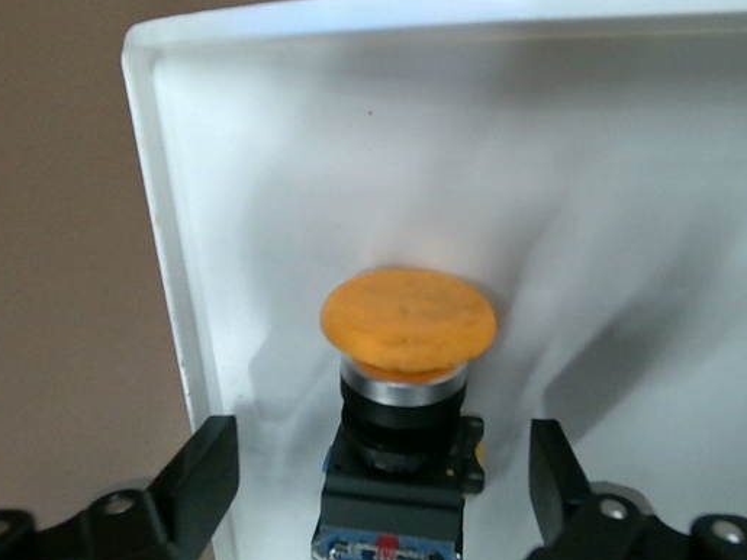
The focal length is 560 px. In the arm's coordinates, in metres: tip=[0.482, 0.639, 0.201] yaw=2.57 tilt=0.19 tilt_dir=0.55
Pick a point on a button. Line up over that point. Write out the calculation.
Button: pixel (406, 321)
Going straight down, the gripper lands at: (388, 438)
Offset right in the picture ≈ 0.010 m
Offset up in the picture ≈ 0.053 m
Picture right, in the arm's axes = (cos(yaw), sin(yaw)) = (cos(2.57), sin(2.57)) = (-0.841, 0.541)
Picture up, in the arm's axes = (-sin(yaw), cos(yaw)) = (-0.541, -0.841)
Move = offset right * picture right + offset up * picture up = 0.010 * (-0.841, 0.541) + 0.053 * (-0.541, -0.841) = (-0.037, -0.039) m
Target = tip + move = (0.482, 0.639) + (-0.037, -0.039) = (0.445, 0.600) m
Distance to move = sqrt((-0.037)^2 + (-0.039)^2) = 0.054 m
Already lined up (within 0.02 m)? 0.054 >= 0.02, so no
